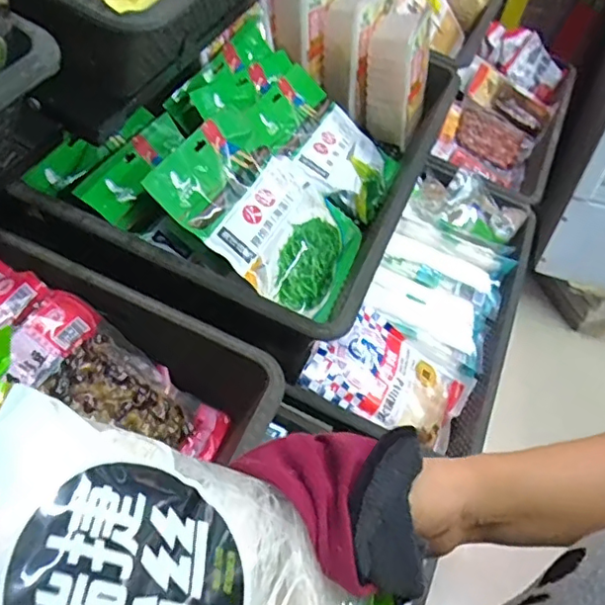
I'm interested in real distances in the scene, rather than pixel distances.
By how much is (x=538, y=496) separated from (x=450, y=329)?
1.937 ft

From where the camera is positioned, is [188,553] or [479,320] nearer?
[188,553]

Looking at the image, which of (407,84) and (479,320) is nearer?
(407,84)

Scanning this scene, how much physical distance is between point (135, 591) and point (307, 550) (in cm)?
9.1

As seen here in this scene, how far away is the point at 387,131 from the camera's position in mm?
878

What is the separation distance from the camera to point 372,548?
26.8cm

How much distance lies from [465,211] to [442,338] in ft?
0.904

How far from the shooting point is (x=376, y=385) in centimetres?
81.2

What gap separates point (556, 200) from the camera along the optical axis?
1.546 m

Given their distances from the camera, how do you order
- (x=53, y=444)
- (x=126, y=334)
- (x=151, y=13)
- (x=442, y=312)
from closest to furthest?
(x=53, y=444) < (x=151, y=13) < (x=126, y=334) < (x=442, y=312)

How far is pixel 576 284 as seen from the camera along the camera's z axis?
5.674 feet

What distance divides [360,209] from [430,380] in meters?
0.283

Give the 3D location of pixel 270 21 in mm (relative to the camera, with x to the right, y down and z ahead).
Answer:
(-47, -407, 838)

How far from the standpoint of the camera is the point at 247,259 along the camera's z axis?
1.947ft

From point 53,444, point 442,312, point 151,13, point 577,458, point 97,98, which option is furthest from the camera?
point 442,312

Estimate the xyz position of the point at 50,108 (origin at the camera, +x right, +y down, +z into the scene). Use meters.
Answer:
(-0.213, -0.164, 0.489)

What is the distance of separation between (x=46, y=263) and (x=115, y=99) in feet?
0.579

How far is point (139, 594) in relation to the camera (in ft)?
0.689

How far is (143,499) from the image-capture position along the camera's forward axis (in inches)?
9.02

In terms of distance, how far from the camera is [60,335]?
519 millimetres

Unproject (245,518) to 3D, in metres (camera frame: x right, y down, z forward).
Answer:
(-0.026, 0.099, 0.265)

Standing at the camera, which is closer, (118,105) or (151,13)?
(151,13)
